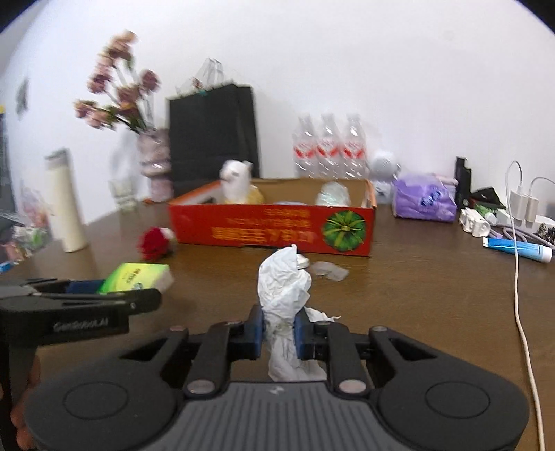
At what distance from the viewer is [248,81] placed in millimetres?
622

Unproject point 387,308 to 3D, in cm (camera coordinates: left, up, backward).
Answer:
(-11.0, -5.8, -23.9)

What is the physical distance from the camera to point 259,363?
0.190 meters

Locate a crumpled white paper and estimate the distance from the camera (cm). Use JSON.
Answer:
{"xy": [282, 284], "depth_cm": 13.2}

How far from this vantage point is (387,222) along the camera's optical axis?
0.464 meters

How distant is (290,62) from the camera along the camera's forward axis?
0.566 metres

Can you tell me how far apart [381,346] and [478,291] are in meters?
0.264

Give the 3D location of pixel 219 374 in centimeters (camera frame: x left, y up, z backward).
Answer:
(1.5, -3.3, -6.1)

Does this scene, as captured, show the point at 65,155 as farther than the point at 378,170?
No

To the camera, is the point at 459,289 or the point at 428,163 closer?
the point at 459,289

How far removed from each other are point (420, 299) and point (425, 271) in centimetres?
6.9

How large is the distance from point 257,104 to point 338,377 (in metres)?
0.740

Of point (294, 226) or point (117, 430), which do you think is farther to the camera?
point (294, 226)

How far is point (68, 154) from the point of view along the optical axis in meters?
0.382

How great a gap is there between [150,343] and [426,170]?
2.333 ft

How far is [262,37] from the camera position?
54.9cm

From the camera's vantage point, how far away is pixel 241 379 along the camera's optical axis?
176 millimetres

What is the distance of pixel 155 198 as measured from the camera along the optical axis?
2.492 ft
